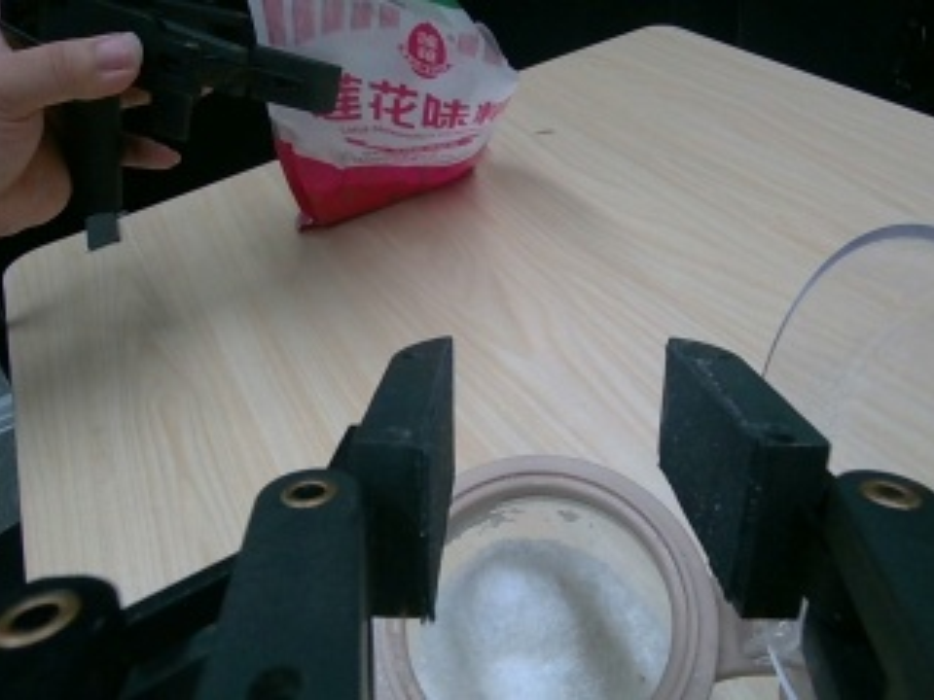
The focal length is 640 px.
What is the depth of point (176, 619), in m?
0.067
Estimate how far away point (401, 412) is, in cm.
8.1
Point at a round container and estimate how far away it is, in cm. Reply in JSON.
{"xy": [579, 599], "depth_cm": 17.1}
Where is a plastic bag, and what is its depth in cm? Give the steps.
Location: (395, 144)
Edges: (270, 116), (514, 73)
Size in the image = sqrt((514 - 270)^2 + (116 - 73)^2) = 248 px
True size: about 13.9 cm
Depth = focal length * true size / size in the image = 640 * 13.9 / 248 = 35.9 cm
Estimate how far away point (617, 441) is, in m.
0.282
